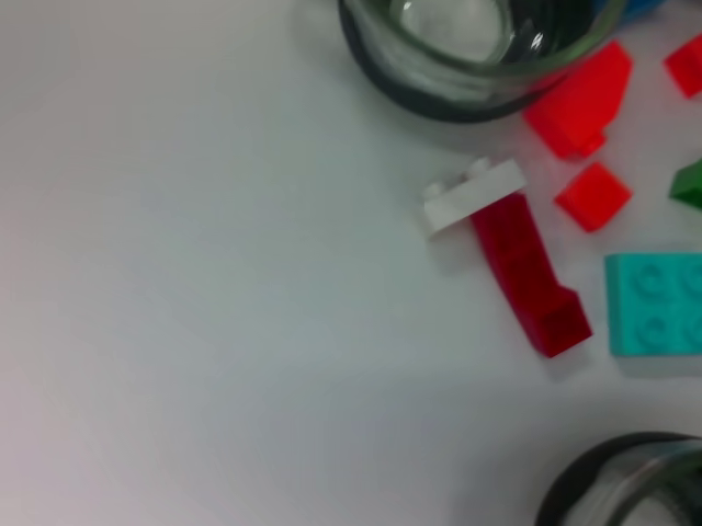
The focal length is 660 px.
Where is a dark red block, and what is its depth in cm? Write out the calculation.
Location: (532, 273)
Endpoints: (492, 205), (568, 347)
Apparent size = sqrt((568 - 492)^2 + (347 - 205)^2) = 161 px
Actual size: about 4.9 cm
Distance from the camera = focal length * actual size / apparent size = 660 * 4.9 / 161 = 20.1 cm
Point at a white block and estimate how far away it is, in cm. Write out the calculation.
Location: (474, 196)
Endpoints: (424, 213), (517, 165)
Apparent size = sqrt((517 - 424)^2 + (213 - 165)^2) = 105 px
Actual size: about 3.3 cm
Distance from the camera = focal length * actual size / apparent size = 660 * 3.3 / 105 = 20.7 cm
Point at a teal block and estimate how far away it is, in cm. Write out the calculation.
Location: (654, 301)
Endpoints: (653, 253), (653, 355)
Apparent size = 355 - 253 = 102 px
Actual size: about 3.2 cm
Distance from the camera = focal length * actual size / apparent size = 660 * 3.2 / 102 = 20.7 cm
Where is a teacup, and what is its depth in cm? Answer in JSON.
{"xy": [484, 45], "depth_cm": 22.0}
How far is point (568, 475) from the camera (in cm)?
20.5
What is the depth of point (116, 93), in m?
0.207
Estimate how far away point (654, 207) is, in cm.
22.3
